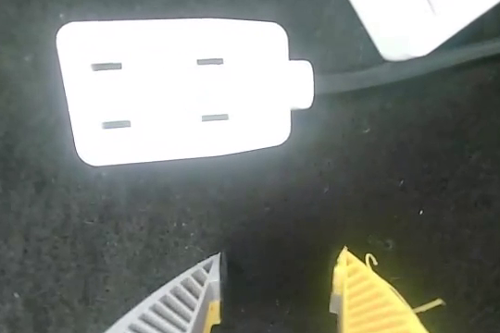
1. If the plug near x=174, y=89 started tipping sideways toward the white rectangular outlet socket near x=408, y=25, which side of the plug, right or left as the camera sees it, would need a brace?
right
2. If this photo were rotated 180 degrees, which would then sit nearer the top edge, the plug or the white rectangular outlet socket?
the plug
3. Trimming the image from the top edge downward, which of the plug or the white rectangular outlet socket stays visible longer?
the plug
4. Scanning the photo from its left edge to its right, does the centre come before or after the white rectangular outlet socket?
before
